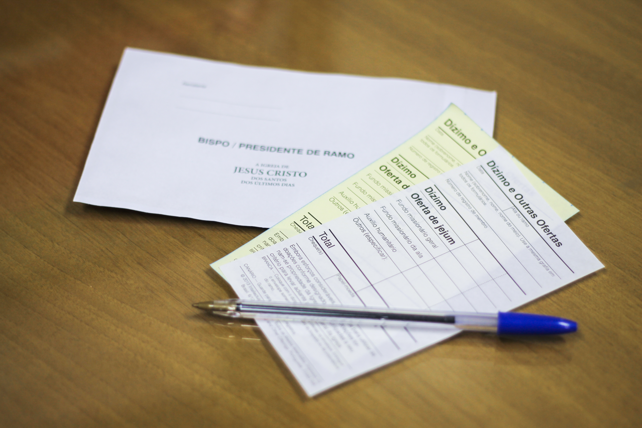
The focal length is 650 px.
Query: If you stretched a string from the ballpoint pen located at [391, 315] straight to the yellow carbon copy form located at [397, 176], how long would it be? Answer in centimeters. A rough figure will do.
Result: 7
Query: For this photo, is the yellow carbon copy form located at [397, 176] or the blue pen cap located at [533, 324] closer to the camera?
Result: blue pen cap
Query: how far away is the ballpoint pen located at [391, 315] from the camera in this shot
Answer in centimeters. A rough figure will do.
Result: 25
Query: Let me know the length of the blue pen cap located at [533, 324]. Answer in centimeters. A rough figure will do.
Result: 3
Query: If you measured the ballpoint pen located at [391, 315] with a tape, what would you get along its longest side? Answer in centimeters. A rough figure will do.
Result: 14
